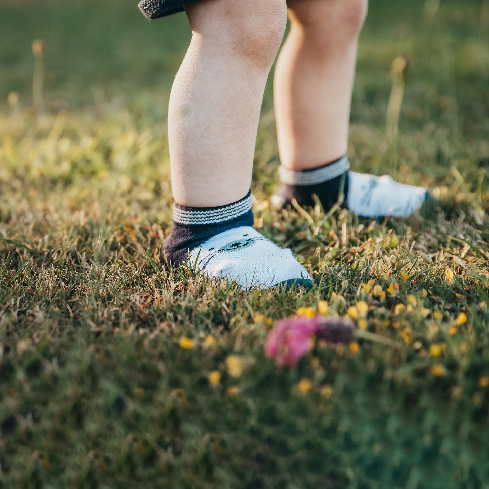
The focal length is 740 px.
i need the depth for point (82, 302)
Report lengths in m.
0.527 m
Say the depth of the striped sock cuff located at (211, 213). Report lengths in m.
0.565 m
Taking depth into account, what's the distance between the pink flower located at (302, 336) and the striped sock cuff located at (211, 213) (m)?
0.149 m
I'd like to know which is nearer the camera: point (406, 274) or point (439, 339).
point (439, 339)
